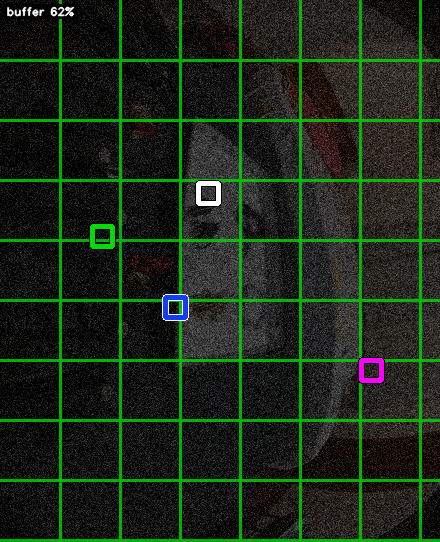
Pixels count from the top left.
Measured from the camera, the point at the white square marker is 0.271 meters away.
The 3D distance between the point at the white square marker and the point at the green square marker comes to 0.226 meters.
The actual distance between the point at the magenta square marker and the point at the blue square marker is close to 1.879 meters.
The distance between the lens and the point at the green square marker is 0.069 meters.
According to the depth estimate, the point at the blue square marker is 0.167 meters from the camera.
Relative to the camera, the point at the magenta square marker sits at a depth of 1.214 meters.
